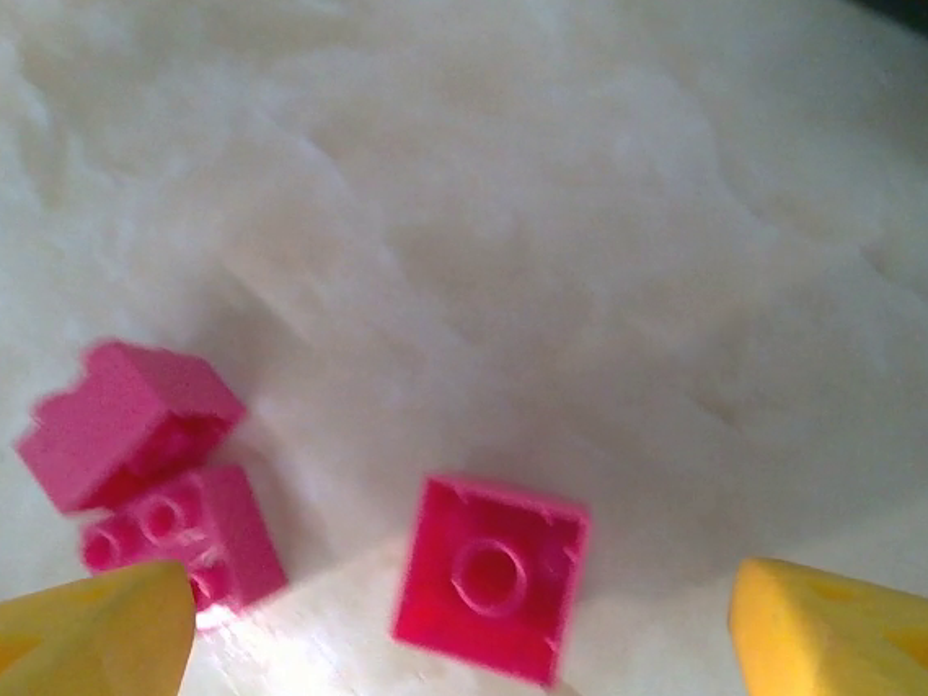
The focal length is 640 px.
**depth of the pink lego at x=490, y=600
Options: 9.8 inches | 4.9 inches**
4.9 inches

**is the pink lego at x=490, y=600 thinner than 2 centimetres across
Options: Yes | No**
No

